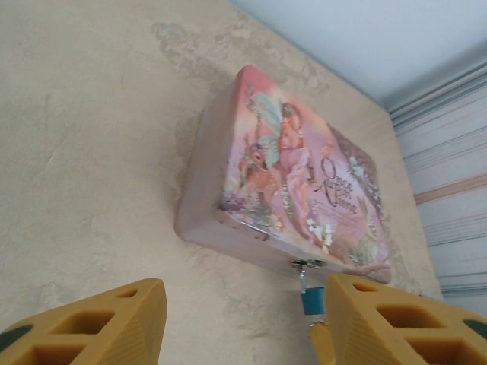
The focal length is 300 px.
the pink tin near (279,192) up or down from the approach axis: Down.
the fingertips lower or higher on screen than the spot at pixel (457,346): Higher.
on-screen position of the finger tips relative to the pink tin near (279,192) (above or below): Below.
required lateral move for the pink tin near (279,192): Right.
